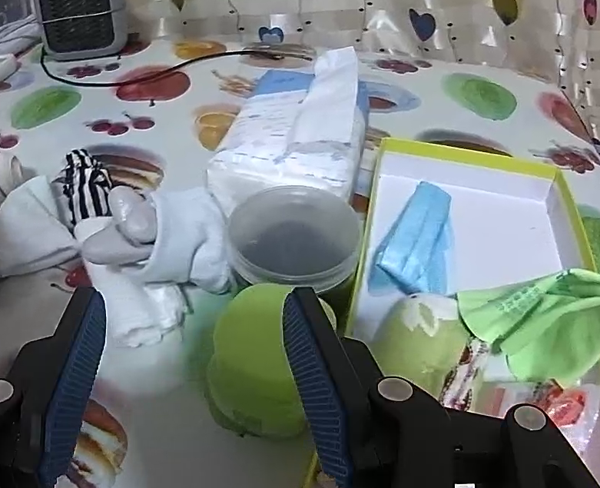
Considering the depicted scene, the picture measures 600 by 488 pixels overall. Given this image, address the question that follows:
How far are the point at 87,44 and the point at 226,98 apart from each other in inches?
8.97

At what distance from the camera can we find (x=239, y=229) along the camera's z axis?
0.772 feet

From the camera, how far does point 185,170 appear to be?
14.46 inches

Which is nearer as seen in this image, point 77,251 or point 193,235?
point 193,235

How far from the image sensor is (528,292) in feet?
0.681

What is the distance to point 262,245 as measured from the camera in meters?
0.228

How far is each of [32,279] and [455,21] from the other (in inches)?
25.16

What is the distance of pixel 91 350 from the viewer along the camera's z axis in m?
0.100

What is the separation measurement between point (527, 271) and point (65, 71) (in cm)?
55.3

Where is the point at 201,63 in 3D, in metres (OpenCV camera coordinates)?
(-0.112, -0.214, 0.524)

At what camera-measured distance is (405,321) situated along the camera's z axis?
23.3 cm

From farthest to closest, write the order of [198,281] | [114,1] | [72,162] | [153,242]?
[114,1] → [72,162] → [198,281] → [153,242]

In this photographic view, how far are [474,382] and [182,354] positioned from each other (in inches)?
5.95

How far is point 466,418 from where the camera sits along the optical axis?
8.6cm

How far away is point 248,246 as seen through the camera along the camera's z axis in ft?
0.748

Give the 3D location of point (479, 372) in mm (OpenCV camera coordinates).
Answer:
(86, 60, 205)

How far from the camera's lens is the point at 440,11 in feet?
2.003

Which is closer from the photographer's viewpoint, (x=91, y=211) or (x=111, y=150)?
(x=91, y=211)

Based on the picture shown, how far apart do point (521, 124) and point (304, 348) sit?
1.383 ft

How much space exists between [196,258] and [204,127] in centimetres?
20.7

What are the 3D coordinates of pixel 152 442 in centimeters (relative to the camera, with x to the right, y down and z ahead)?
(-6.7, 9.9, 21.0)

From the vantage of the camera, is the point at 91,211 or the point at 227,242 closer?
the point at 227,242

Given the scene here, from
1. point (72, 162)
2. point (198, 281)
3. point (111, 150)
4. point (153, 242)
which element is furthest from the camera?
point (111, 150)
